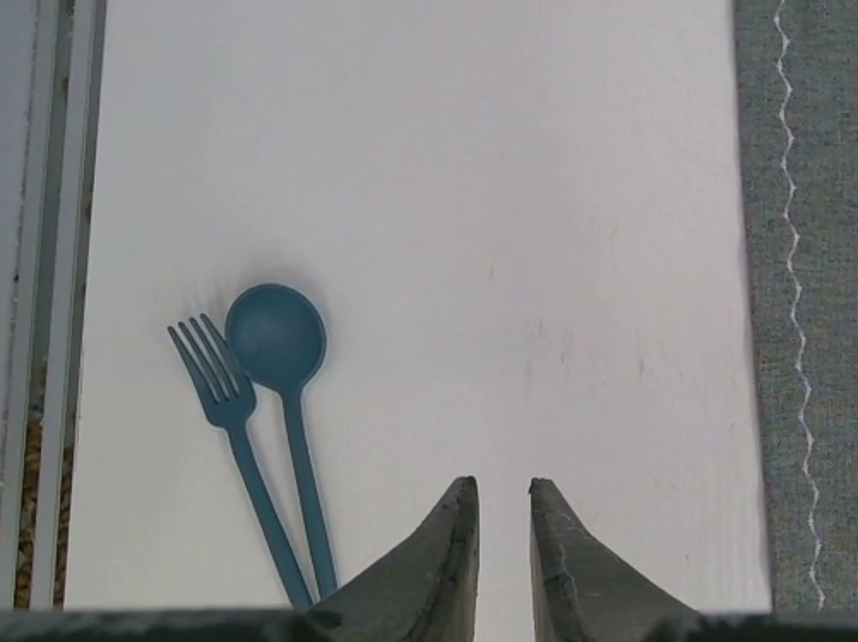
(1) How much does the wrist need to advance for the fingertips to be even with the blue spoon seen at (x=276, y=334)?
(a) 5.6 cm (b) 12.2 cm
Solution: (b)
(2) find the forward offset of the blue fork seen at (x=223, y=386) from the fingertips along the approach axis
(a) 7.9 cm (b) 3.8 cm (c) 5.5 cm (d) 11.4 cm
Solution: (d)
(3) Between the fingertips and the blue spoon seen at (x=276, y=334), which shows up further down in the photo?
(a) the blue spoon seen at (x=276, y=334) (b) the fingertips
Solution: (b)
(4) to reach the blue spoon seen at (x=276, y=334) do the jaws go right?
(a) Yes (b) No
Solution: (b)
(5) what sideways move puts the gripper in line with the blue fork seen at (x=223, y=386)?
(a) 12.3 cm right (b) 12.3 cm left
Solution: (b)
